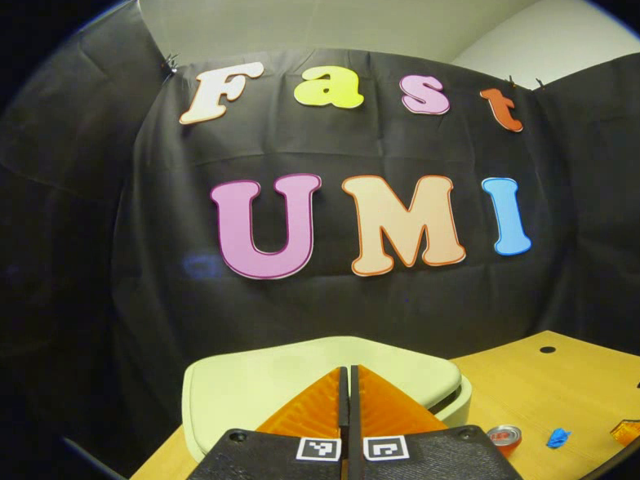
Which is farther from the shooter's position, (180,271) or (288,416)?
(180,271)

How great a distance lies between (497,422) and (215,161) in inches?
39.02

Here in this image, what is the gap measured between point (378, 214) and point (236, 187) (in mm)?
391

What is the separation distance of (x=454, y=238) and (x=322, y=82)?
0.703m

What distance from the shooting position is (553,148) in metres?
0.689

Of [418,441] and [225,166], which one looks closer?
[418,441]

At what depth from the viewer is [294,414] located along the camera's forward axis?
0.089m

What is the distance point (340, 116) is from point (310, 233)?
417 millimetres

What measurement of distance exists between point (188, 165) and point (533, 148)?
3.986ft

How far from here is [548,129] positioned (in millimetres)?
697

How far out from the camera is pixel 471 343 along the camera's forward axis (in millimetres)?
655

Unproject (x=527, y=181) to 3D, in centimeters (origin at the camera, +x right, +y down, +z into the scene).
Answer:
(73.3, -25.3, 69.9)

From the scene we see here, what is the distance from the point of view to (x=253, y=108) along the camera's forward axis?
70.2 cm

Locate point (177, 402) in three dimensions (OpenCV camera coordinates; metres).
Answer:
(-0.505, 0.600, 0.620)

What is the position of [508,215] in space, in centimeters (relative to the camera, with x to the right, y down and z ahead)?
(60.5, -10.1, 68.2)

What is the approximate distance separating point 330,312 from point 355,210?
1.015 ft

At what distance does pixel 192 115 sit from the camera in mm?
700

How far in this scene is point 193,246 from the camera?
0.664m

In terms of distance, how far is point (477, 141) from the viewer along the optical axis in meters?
0.714

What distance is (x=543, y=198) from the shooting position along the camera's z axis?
2.237 ft

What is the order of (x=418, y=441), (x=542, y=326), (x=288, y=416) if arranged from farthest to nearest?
1. (x=542, y=326)
2. (x=288, y=416)
3. (x=418, y=441)

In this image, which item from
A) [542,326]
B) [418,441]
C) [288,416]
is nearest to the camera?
[418,441]
